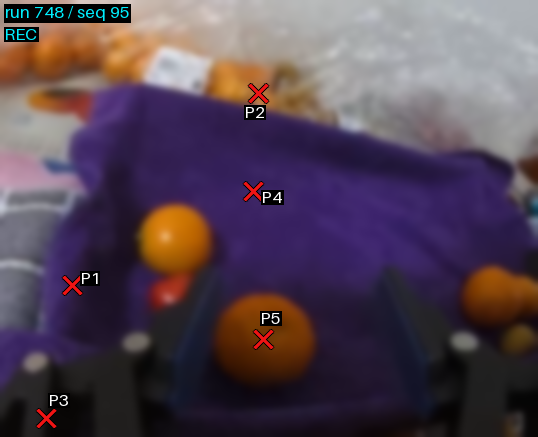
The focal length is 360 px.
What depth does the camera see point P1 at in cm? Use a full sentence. From the viewpoint of this photo, point P1 is 11.1 centimetres away.
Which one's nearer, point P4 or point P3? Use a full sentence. The nearer to the camera, of point P4 and point P3, is point P3.
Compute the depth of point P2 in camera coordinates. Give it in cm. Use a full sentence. Seen from the camera, point P2 lies at a depth of 29.0 centimetres.
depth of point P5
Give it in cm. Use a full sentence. Point P5 sits 12.9 centimetres from the camera.
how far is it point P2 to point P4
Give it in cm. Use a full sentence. In the real scene, point P2 and point P4 are separated by 10.6 centimetres, point to point.
